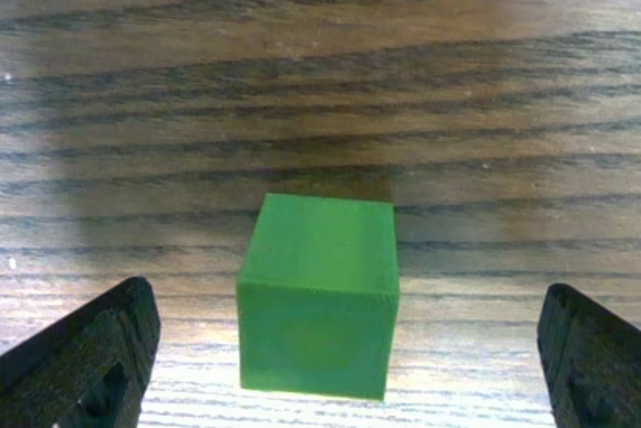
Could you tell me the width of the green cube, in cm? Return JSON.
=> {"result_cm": 2.6}
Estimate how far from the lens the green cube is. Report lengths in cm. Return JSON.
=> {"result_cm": 8.0}
